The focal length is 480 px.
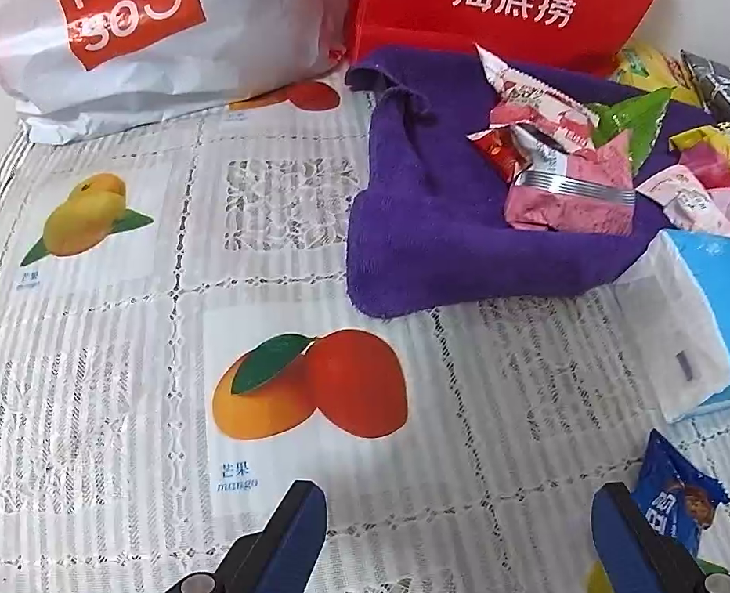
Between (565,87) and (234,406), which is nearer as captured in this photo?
(234,406)

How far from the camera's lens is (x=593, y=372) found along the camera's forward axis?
213 millimetres

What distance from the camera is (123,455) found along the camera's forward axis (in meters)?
0.173

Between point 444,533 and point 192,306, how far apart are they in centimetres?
15.1

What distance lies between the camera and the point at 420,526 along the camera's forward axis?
166 mm

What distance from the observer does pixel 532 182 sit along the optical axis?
0.233 metres

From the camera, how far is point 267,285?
22.9 centimetres

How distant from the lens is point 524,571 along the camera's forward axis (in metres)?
0.154

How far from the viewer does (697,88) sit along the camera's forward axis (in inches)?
15.62

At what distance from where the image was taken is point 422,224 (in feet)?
0.685

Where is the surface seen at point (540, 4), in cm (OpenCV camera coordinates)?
(12.1, -23.4, 30.7)

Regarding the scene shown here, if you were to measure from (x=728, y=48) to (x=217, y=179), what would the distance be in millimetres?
611

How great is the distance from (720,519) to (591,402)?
9.2 cm

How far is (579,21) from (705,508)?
0.359 metres

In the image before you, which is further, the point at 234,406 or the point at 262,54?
the point at 262,54

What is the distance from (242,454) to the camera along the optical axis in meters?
0.179

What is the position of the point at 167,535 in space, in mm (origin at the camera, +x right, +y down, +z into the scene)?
(-80, 86, 156)

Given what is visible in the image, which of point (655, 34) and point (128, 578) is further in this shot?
point (655, 34)

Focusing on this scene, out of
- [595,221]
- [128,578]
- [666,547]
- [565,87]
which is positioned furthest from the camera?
[565,87]

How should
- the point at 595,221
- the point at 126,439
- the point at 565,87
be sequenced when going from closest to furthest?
the point at 126,439
the point at 595,221
the point at 565,87

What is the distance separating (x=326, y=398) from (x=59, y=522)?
0.130m

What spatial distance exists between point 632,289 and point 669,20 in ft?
1.365

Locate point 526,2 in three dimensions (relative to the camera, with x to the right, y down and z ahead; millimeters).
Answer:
(110, -233, 308)
